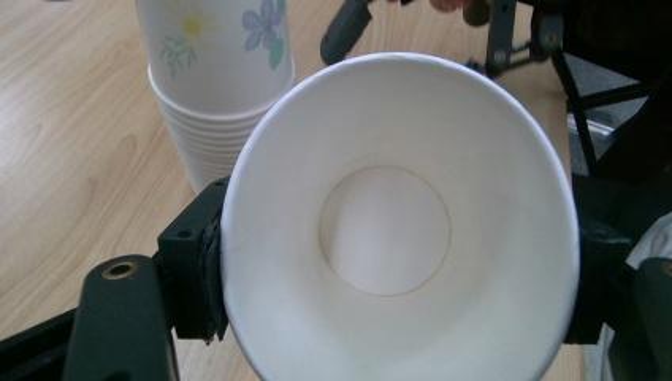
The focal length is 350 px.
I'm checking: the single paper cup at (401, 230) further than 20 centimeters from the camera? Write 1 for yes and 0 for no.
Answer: 0
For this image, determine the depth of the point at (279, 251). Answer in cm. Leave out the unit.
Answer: 9.1
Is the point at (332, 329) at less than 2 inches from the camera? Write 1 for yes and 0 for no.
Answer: 0
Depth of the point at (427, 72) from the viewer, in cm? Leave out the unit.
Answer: 7.5
